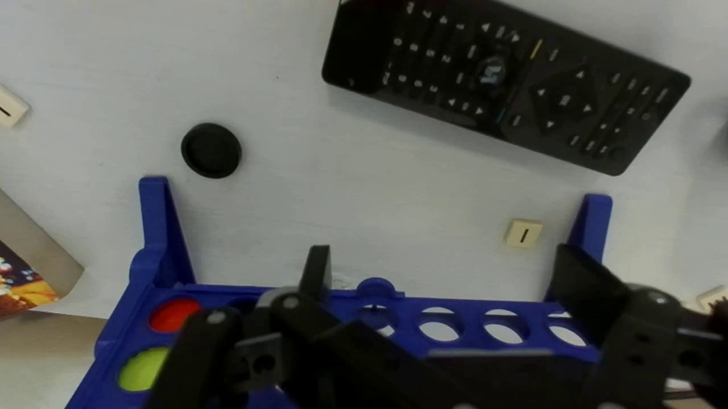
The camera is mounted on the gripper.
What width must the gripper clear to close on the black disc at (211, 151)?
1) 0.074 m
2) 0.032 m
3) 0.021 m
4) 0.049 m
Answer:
2
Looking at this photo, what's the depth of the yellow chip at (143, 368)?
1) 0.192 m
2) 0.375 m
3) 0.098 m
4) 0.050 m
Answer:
1
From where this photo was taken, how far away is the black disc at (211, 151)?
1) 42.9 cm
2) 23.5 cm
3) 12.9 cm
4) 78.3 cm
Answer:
2
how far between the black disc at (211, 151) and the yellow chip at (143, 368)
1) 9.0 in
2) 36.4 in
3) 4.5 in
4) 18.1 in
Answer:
3
